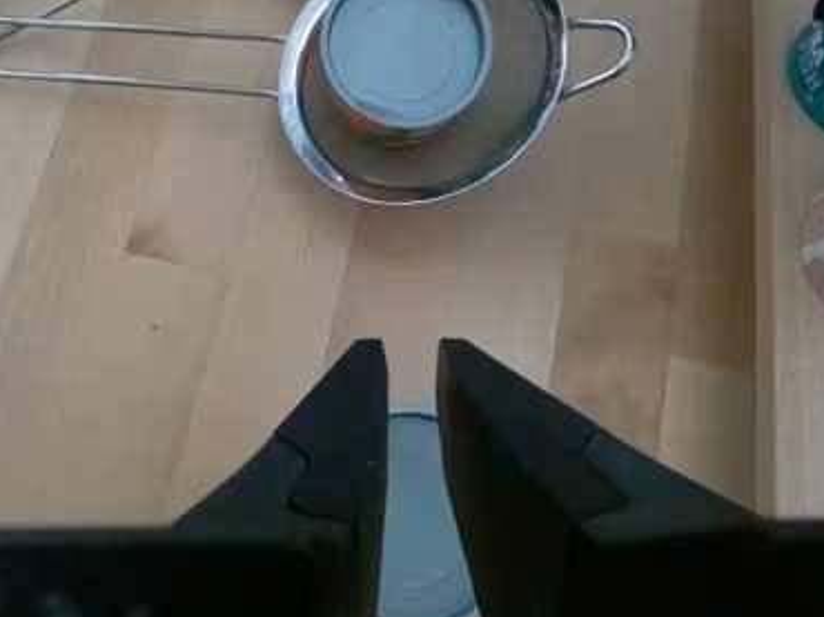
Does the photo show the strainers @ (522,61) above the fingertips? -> yes
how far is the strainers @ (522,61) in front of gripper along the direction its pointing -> 18.8 cm
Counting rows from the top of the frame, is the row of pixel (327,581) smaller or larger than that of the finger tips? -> larger
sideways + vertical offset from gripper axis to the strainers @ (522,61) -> 5.7 cm to the right; 2.9 cm up
